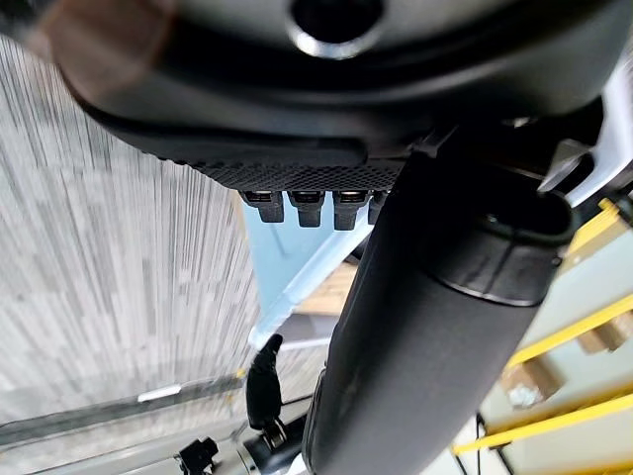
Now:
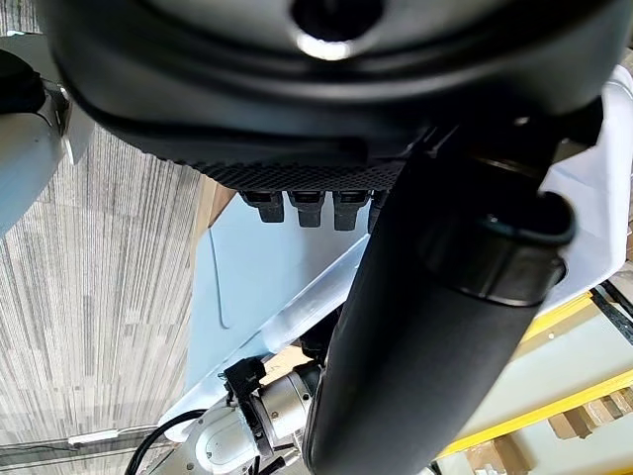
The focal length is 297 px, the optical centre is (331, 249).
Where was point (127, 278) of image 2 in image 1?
[177, 239]
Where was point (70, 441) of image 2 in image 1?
[139, 399]
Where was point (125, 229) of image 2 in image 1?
[173, 191]
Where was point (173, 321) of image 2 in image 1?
[219, 278]
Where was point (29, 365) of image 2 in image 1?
[100, 330]
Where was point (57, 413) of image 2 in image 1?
[127, 372]
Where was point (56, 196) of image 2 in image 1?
[112, 164]
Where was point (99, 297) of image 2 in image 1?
[155, 259]
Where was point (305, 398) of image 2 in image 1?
hidden
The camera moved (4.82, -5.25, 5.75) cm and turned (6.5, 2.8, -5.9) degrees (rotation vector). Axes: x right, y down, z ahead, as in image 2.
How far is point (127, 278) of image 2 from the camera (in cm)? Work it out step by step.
In image 1: (177, 239)
Lens distortion: small
Corrected for the turn = (177, 239) rotated by (-6.5, -2.8, 5.9) degrees = (158, 256)
Parallax in x = 158 − 127 = 31 px
Pixels from centre = 158 − 331 = -173 px
Depth = (focal length × move right − pixels from centre × move ahead) / parallax = (297 × 4.82 − (-173) × 5.75) / 31 = (1431.54 − (-994.75)) / 31 = 2426.29 / 31 = 78.3 cm
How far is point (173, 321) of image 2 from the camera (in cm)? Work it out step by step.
In image 1: (219, 278)
Lens distortion: small
Corrected for the turn = (219, 278) rotated by (-6.5, -2.8, 5.9) degrees = (196, 300)
Parallax in x = 196 − 173 = 23 px
Pixels from centre = 196 − 331 = -135 px
Depth = (focal length × move right − pixels from centre × move ahead) / parallax = (297 × 4.82 − (-135) × 5.75) / 23 = (1431.54 − (-776.25)) / 23 = 2207.79 / 23 = 96.0 cm
